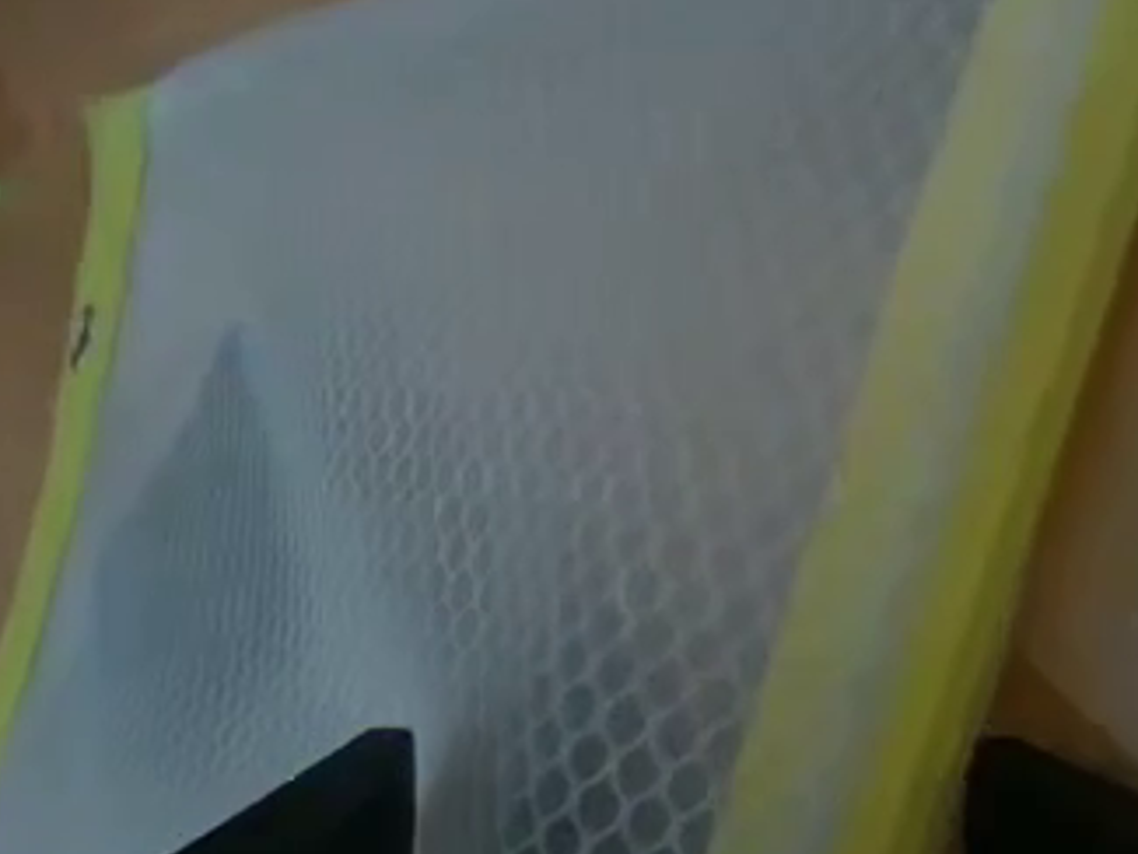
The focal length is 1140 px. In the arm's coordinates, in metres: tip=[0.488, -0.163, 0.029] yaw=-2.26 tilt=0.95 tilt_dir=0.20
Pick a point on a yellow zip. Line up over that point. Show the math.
Yellow zip: pixel (915, 607)
Going straight down, the gripper lands at: (693, 779)
Error right in the image ≈ 0.024 m
Error up in the image ≈ 0.015 m
Image right, in the arm's axes = (cos(yaw), sin(yaw)) = (cos(-2.26), sin(-2.26)) = (-0.636, -0.772)
Image up, in the arm's axes = (-sin(yaw), cos(yaw)) = (0.772, -0.636)
Move = error right × image right + error up × image up = 0.024 × (-0.636, -0.772) + 0.015 × (0.772, -0.636) = (-0.004, -0.028) m
Goal = tip + move = (0.488, -0.163) + (-0.004, -0.028) = (0.484, -0.191) m
Length of the move = √((-0.004)² + (-0.028)²) = 0.028 m
Lined up before moving (within 0.02 m)? 0.028 ≥ 0.02, so no
